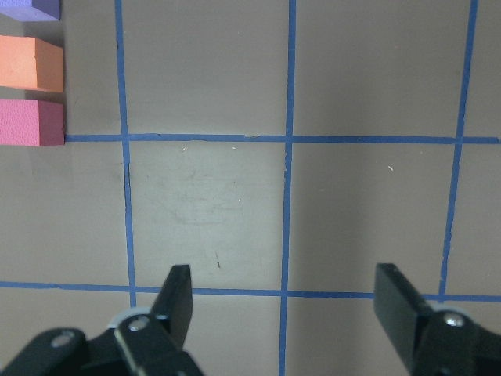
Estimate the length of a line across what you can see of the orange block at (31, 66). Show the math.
Actual span: about 6.4 cm
Edge pixels: (30, 89), (33, 38)
Span in pixels = sqrt((33 - 30)^2 + (89 - 38)^2) = 51 px
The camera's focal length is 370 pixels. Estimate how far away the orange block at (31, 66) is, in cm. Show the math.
Depth = focal length * actual span / span in pixels = 370 * 6.4 / 51 = 46.4 cm
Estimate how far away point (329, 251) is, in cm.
55.3
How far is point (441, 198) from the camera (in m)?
0.532
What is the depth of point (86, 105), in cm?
52.8
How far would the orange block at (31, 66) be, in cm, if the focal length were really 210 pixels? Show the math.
Depth = focal length * actual span / span in pixels = 210 * 6.4 / 51 = 26.4 cm
